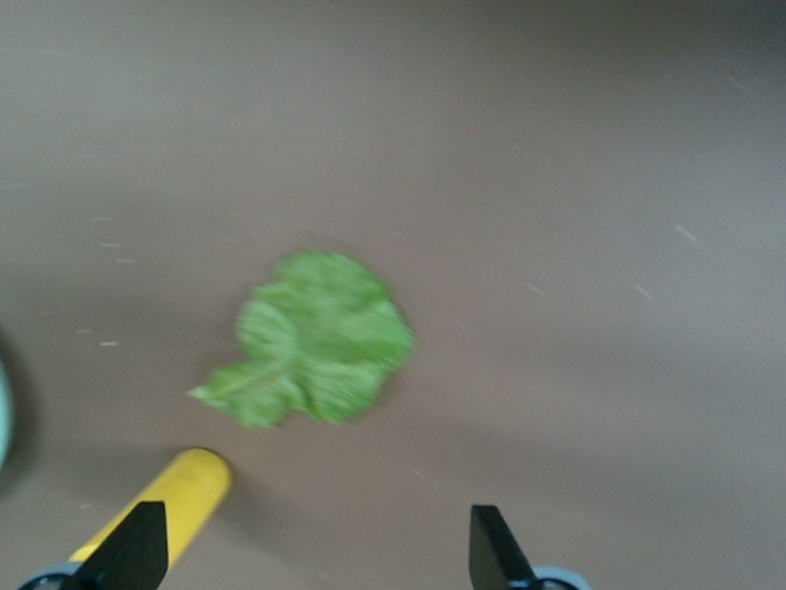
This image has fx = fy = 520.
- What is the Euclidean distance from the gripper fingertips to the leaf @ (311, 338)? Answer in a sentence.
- The gap from the gripper tips to the leaf @ (311, 338) is around 22.6 centimetres.
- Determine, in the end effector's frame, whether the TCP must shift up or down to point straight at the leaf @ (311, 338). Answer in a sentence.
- In the gripper frame, pointing straight at the leaf @ (311, 338) requires the gripper to move up.
